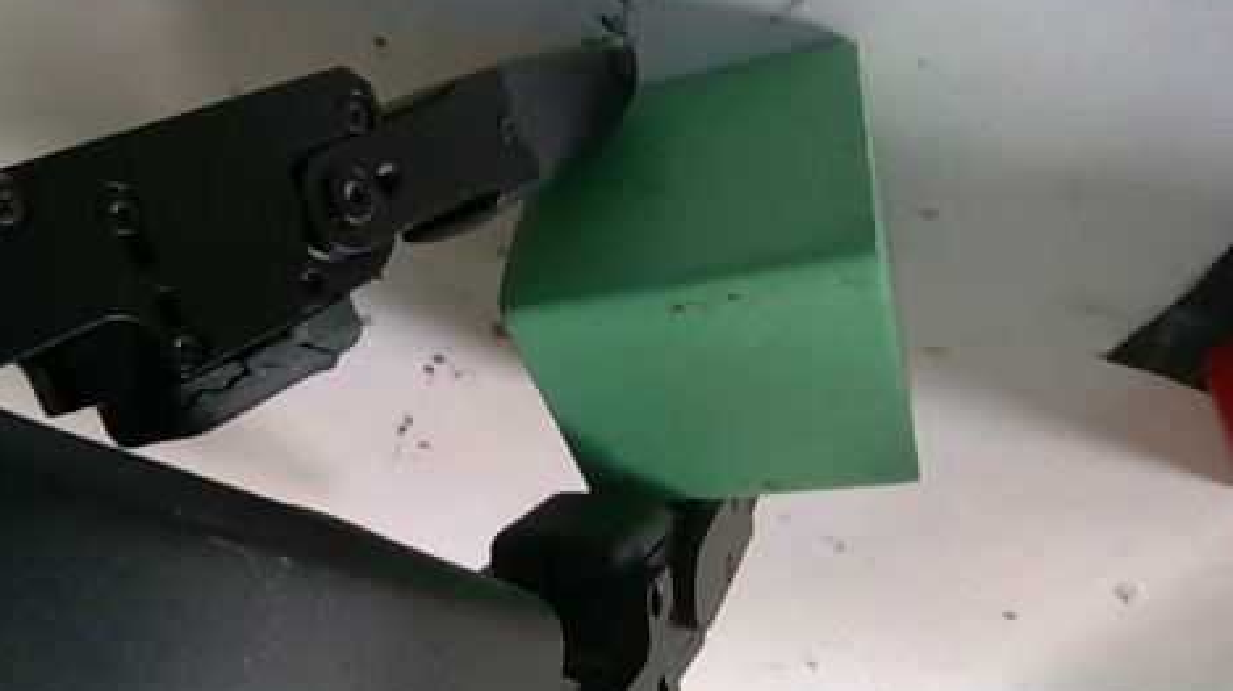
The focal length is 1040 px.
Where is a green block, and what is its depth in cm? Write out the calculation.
Pixel: (697, 292)
Edges: (505, 318), (887, 260)
Size in the image = √((887 - 505)² + (318 - 260)²) = 386 px
True size ≈ 4.3 cm
Depth = focal length · true size / size in the image = 1040 · 4.3 / 386 = 11.6 cm
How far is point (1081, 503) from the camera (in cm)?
21.0
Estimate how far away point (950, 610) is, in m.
0.246
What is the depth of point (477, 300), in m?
0.204
